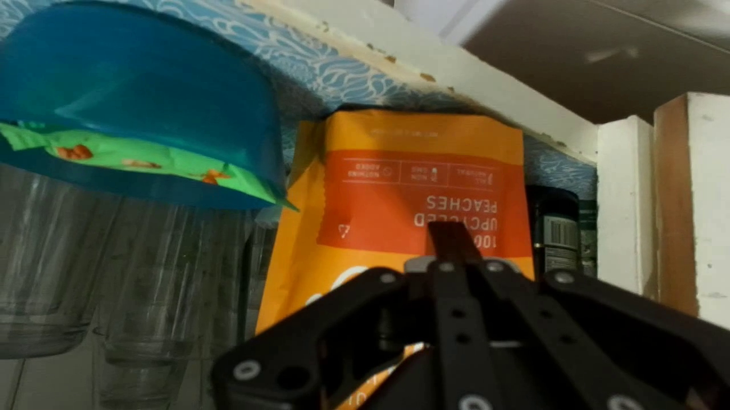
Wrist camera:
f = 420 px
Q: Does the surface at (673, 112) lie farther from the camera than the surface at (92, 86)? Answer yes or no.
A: Yes.
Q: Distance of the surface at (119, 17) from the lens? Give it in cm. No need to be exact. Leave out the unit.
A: 13
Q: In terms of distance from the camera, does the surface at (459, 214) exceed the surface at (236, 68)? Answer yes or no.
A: Yes.
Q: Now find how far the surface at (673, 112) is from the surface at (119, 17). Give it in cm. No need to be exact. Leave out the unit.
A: 24
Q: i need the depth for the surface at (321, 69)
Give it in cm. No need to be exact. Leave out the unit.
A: 16
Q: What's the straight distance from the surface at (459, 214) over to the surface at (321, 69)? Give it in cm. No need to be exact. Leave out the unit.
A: 8
